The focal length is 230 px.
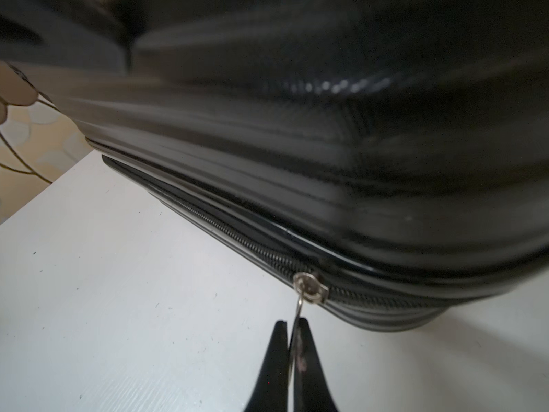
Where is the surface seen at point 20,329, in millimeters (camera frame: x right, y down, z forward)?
(-297, 134, 282)

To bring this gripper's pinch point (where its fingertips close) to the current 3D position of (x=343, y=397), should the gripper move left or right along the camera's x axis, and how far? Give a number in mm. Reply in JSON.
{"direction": "right", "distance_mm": 40}

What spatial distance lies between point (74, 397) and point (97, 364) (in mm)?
25

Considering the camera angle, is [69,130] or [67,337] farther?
[69,130]

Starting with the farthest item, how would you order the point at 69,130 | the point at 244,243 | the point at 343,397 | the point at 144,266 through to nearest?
the point at 69,130 > the point at 144,266 > the point at 343,397 > the point at 244,243

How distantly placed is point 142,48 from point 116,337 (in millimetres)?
258

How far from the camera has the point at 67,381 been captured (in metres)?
0.22

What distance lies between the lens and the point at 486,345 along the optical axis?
13.5 cm

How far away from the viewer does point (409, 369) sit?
0.465 ft

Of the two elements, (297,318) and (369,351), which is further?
(369,351)

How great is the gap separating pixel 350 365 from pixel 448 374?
5.6 centimetres

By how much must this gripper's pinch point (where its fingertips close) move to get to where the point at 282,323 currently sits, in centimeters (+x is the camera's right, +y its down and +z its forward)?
(-0.1, -0.7, -0.5)

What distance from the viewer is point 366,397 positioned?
0.465 ft

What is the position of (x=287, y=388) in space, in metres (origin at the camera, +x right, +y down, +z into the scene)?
(0.004, 0.050, 0.068)

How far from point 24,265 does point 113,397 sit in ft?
0.97

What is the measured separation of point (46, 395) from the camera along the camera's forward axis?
221 millimetres

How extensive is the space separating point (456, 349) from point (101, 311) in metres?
0.32

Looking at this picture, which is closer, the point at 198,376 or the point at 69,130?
the point at 198,376

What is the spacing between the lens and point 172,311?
0.738 feet

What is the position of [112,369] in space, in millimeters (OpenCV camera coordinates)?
(-144, 136, 212)

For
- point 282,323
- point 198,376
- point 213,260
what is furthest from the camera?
point 213,260

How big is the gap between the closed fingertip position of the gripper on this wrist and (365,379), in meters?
0.09

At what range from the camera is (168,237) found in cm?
28.7

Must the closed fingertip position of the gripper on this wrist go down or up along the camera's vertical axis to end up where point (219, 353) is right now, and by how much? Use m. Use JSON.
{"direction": "down", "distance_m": 0.060}

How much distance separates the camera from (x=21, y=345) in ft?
0.87

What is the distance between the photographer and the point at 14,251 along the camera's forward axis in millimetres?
395

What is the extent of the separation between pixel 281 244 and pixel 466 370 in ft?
0.45
